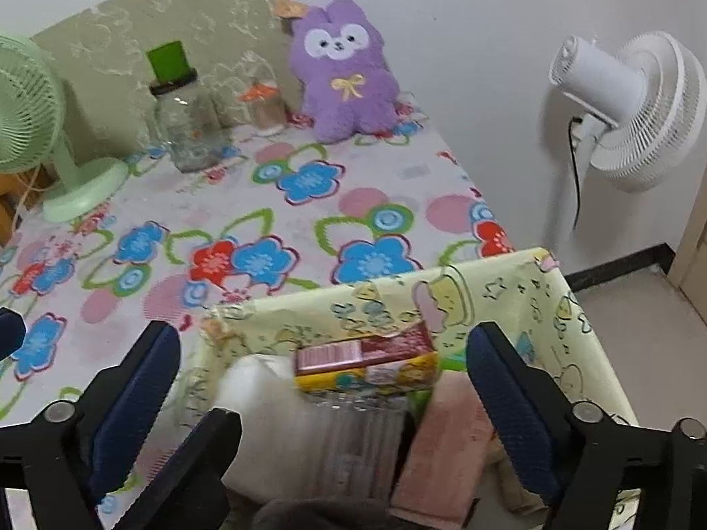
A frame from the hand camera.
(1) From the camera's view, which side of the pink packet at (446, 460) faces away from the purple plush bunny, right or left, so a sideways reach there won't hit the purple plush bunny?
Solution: right
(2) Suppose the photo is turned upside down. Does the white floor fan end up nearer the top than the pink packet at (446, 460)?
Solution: no
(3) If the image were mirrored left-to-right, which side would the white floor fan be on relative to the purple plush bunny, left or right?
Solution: left
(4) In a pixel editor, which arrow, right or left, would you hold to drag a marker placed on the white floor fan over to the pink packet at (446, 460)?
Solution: left
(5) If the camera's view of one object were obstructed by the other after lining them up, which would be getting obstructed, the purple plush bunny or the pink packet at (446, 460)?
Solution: the purple plush bunny
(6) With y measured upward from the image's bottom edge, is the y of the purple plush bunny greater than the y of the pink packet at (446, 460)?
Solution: yes
